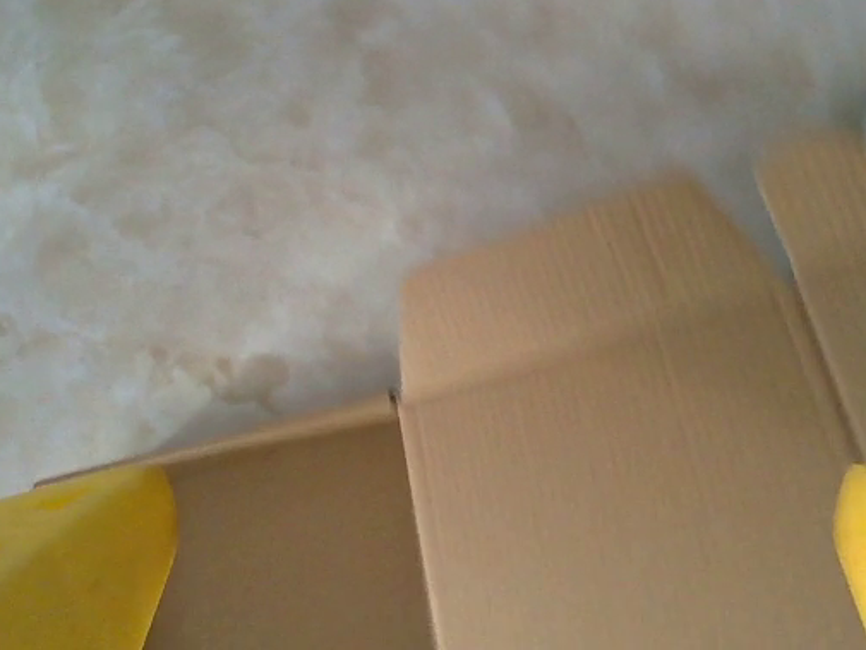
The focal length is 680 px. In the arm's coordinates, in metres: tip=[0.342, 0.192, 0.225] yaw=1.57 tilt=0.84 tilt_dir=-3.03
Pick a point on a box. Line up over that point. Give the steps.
Box: pixel (607, 460)
Going straight down, the gripper lands at: (558, 509)
Error right in the image ~ 0.017 m
Error up in the image ~ 0.015 m
Image right, in the arm's axes = (cos(yaw), sin(yaw)) = (cos(1.57), sin(1.57)) = (0.001, 1.000)
Image up, in the arm's axes = (-sin(yaw), cos(yaw)) = (-1.000, 0.001)
Move = error right * image right + error up * image up = 0.017 * (0.001, 1.000) + 0.015 * (-1.000, 0.001) = (-0.015, 0.017) m
Goal = tip + move = (0.342, 0.192) + (-0.015, 0.017) = (0.327, 0.209) m
Distance to move = sqrt((-0.015)**2 + 0.017**2) = 0.023 m
Lined up before the move (within 0.02 m)? 0.023 >= 0.02, so no
